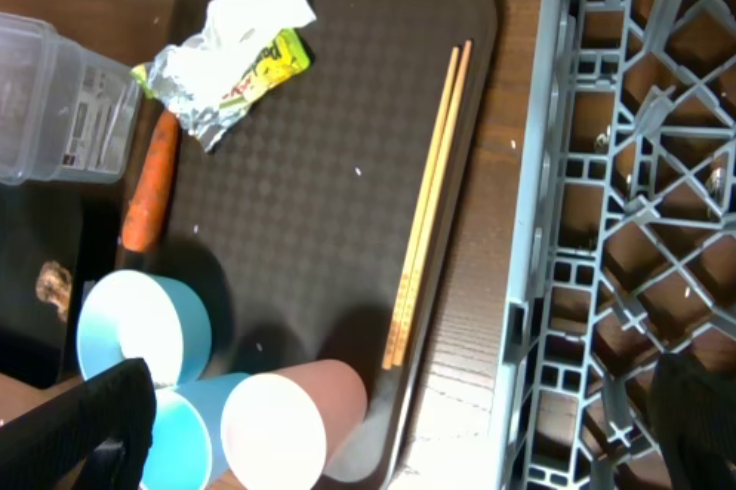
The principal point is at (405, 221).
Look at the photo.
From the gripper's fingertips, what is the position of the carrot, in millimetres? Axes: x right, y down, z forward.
(-224, -58, 328)
